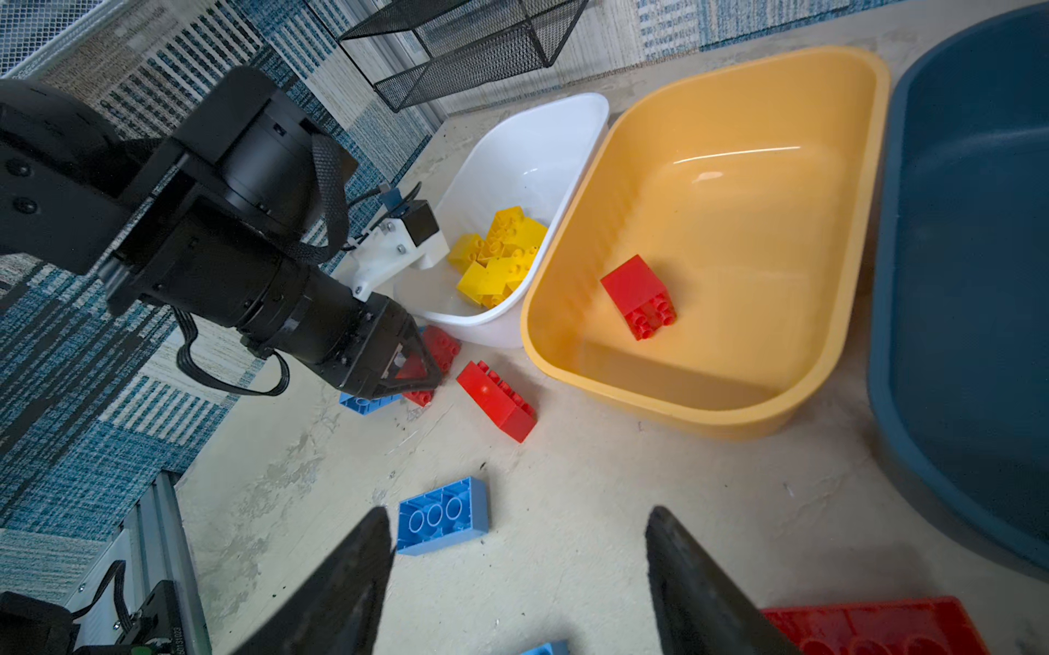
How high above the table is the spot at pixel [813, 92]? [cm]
4.5
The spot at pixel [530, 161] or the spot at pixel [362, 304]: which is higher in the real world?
spot at pixel [362, 304]
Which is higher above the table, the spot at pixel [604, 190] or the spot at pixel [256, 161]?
spot at pixel [256, 161]
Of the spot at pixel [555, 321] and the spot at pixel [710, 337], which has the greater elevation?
spot at pixel [555, 321]
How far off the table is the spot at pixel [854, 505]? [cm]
0.0
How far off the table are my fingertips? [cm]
14.2
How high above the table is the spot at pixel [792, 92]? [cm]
4.5
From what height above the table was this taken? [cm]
23.6
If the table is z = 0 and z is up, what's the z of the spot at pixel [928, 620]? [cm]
1.6
